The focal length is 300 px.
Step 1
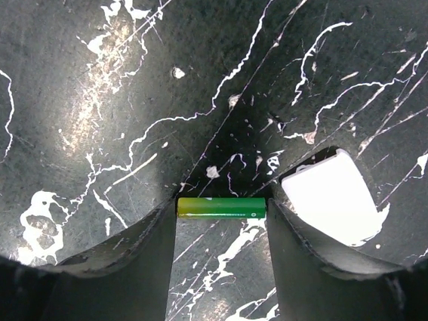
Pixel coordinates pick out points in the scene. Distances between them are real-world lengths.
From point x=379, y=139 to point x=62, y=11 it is fifteen centimetres.
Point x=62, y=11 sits thirteen centimetres from the camera.
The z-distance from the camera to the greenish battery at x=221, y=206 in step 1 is fourteen centimetres.
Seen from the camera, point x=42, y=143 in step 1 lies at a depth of fifteen centimetres.
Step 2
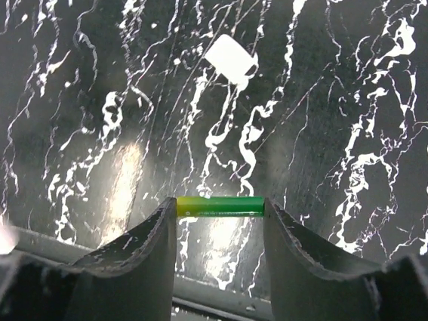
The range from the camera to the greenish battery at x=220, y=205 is fifteen centimetres.
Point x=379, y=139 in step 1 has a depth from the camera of fourteen centimetres.
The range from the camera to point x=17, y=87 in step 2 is thirty-seven centimetres.
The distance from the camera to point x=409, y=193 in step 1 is fourteen centimetres.
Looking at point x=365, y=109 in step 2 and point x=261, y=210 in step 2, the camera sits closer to point x=261, y=210 in step 2.
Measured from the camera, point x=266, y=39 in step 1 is twelve centimetres away.
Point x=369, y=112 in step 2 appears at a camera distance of thirty-four centimetres.
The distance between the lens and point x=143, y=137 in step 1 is fourteen centimetres.
